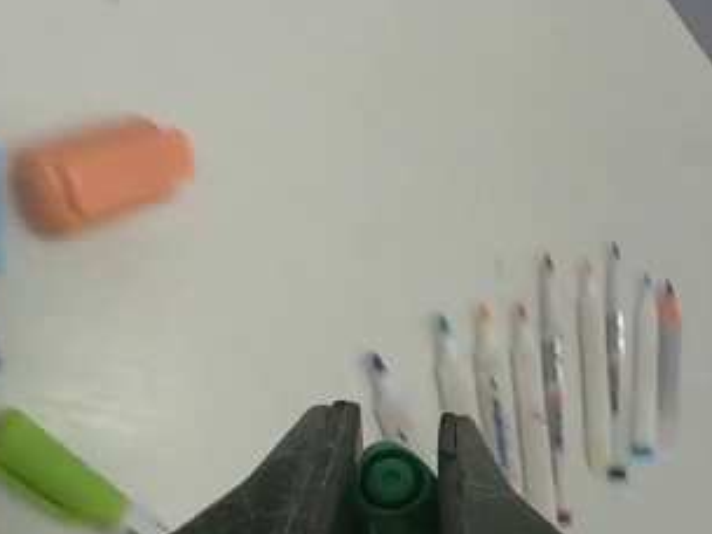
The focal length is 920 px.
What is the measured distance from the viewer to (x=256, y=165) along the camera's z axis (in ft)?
0.993

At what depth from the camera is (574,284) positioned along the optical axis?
1.584ft

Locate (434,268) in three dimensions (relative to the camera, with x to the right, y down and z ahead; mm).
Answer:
(33, 1, 379)

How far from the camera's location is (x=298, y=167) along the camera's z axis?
31.9cm

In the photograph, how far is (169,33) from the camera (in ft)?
0.913

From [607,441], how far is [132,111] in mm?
340

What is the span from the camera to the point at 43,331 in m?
0.239

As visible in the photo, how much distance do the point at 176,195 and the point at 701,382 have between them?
0.485 m

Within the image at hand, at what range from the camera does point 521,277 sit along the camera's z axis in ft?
1.434

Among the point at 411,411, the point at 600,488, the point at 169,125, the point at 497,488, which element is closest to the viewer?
the point at 497,488

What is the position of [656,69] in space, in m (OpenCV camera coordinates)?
(0.200, -0.131, 0.601)

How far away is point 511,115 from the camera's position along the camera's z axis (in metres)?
0.440

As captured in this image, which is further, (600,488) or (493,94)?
(600,488)

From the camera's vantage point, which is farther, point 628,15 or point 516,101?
point 628,15

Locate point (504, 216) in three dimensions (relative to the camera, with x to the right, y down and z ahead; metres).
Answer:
(0.070, -0.023, 0.428)

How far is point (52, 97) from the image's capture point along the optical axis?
9.69 inches

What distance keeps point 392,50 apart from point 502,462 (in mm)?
182

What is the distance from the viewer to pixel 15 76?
0.782 ft

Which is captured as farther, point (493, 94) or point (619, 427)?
point (619, 427)

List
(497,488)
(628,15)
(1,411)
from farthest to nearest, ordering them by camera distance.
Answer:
(628,15) > (1,411) > (497,488)

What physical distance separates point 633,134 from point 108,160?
402 millimetres

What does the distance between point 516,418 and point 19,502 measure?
0.824 ft

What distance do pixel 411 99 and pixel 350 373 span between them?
0.382 ft
